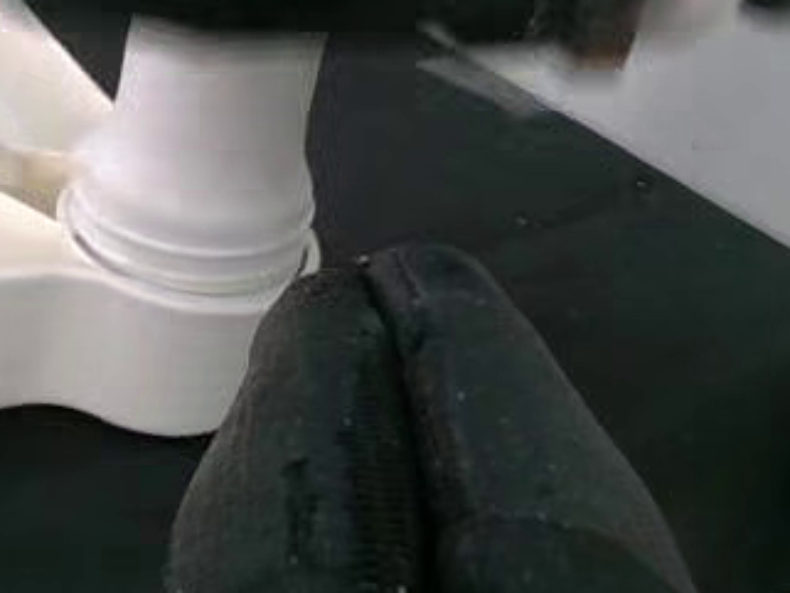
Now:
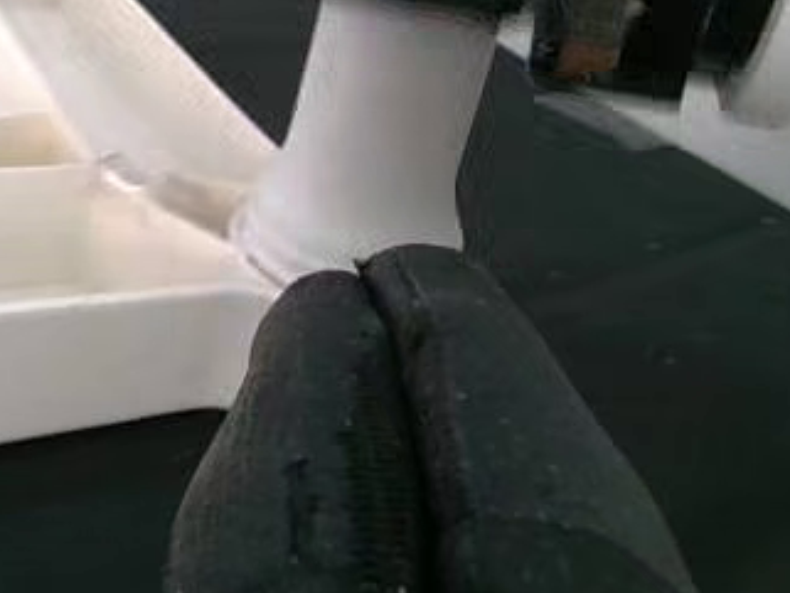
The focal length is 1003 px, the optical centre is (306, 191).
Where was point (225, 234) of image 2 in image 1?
[51, 212]
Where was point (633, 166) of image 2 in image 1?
[511, 134]
